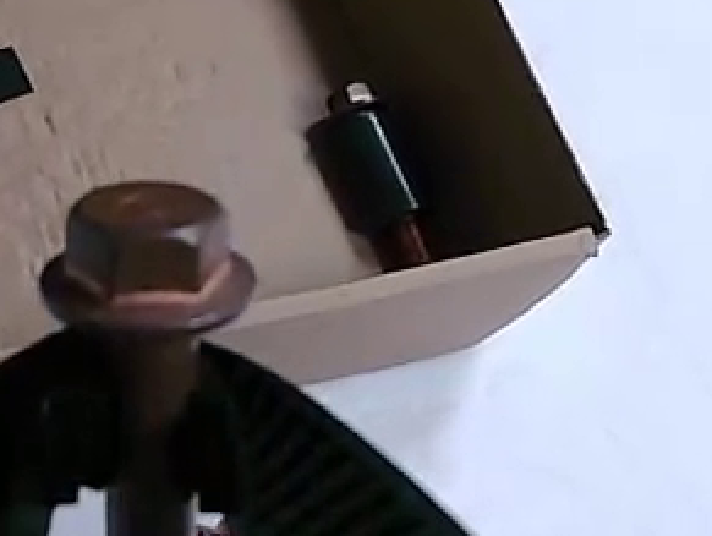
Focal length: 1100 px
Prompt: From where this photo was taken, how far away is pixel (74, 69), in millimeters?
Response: 328 millimeters

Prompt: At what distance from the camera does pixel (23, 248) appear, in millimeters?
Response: 295 millimeters

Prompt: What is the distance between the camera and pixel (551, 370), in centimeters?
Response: 34.1 centimeters

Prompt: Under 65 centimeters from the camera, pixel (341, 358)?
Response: yes

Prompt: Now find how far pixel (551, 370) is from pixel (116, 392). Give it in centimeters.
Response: 24.0 centimeters

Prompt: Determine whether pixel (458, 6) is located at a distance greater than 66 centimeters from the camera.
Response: no

